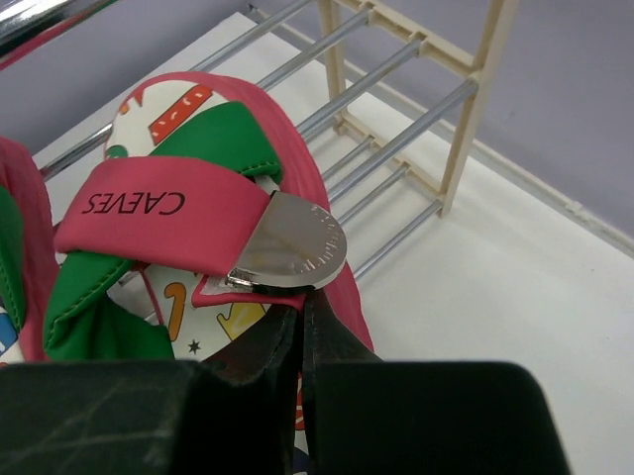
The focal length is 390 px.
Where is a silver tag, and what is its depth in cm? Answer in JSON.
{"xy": [292, 242], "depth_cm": 13.1}
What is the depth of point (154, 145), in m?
0.199
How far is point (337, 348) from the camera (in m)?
0.084
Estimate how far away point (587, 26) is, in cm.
29.7
